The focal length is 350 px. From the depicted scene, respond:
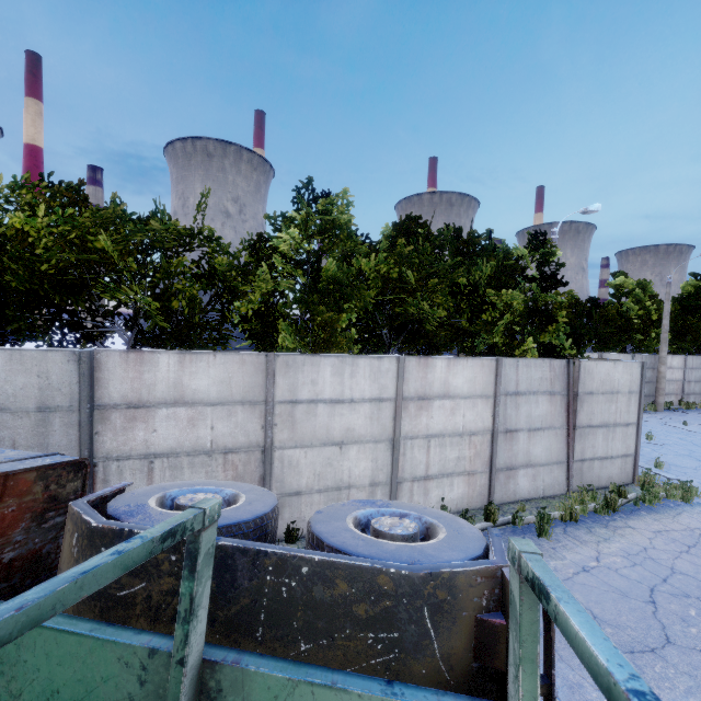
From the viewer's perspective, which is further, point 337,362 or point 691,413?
point 691,413

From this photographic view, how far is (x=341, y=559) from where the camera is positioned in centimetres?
186

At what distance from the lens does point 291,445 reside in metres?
6.89

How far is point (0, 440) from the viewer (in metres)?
5.27

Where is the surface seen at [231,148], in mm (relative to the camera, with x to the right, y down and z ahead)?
(-25345, -43098, 74750)

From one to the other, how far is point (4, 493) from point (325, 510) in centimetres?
222

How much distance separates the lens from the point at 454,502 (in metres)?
8.38

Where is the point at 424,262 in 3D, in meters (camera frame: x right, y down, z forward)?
(2.59, -3.09, 12.27)

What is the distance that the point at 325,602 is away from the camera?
5.98ft

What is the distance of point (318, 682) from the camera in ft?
5.04

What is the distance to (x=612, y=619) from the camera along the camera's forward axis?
17.5 feet

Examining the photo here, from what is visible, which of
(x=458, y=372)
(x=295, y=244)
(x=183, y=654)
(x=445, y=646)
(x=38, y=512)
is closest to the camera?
(x=183, y=654)

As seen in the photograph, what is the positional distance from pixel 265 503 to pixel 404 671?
1505mm

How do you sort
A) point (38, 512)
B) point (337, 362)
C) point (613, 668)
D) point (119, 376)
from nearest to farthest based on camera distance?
1. point (613, 668)
2. point (38, 512)
3. point (119, 376)
4. point (337, 362)

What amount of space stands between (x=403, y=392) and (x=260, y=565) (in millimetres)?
6078

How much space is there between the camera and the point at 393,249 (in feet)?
49.1

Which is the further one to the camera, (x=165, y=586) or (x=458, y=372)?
(x=458, y=372)

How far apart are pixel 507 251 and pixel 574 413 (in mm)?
6056

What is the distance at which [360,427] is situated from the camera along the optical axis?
7383 millimetres

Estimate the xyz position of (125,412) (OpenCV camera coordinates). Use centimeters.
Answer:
(-379, 104, 591)

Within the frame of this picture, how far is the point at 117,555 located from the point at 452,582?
5.12 ft

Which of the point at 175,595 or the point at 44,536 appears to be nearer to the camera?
the point at 175,595

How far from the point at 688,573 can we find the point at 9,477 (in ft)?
33.2
